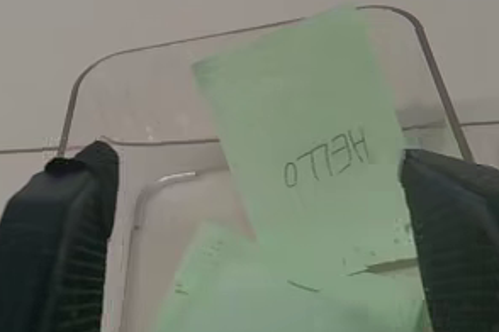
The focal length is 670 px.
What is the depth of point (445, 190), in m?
0.086
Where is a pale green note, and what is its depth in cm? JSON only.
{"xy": [301, 102], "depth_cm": 19.5}
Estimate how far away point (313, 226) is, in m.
0.198
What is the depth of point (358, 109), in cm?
19.5
